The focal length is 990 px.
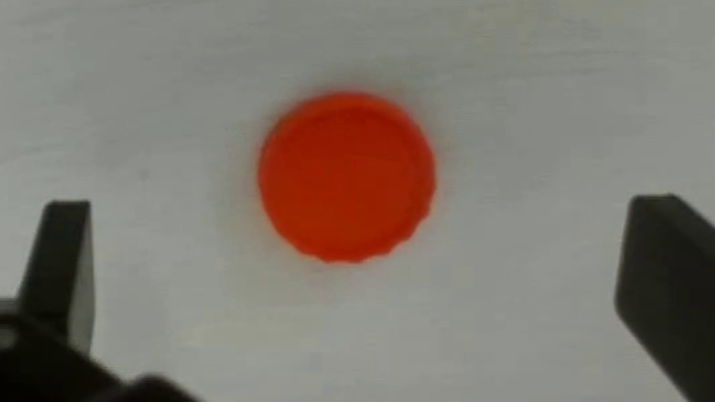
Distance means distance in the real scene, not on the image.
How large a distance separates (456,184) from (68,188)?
0.241 ft

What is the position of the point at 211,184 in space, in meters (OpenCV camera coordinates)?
(-0.028, -0.003, 0.186)

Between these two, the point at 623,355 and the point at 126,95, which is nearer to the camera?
the point at 126,95

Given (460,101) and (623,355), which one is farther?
(623,355)

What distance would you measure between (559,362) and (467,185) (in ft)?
0.142

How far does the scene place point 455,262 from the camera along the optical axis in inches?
7.87

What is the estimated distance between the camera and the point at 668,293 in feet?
0.519

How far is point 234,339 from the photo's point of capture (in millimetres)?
199

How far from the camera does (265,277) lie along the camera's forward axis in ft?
0.640

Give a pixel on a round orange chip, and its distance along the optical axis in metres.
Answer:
(348,177), 0.186 metres

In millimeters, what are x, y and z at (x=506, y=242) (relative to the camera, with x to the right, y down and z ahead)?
(28, 7, 200)

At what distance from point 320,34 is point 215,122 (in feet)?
0.083

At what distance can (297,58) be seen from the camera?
0.588 ft

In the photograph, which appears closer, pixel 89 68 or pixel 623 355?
pixel 89 68

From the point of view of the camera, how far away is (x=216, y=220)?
18.9cm

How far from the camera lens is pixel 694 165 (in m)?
0.199

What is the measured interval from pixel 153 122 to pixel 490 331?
7.9cm

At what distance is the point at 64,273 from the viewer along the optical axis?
13.0cm
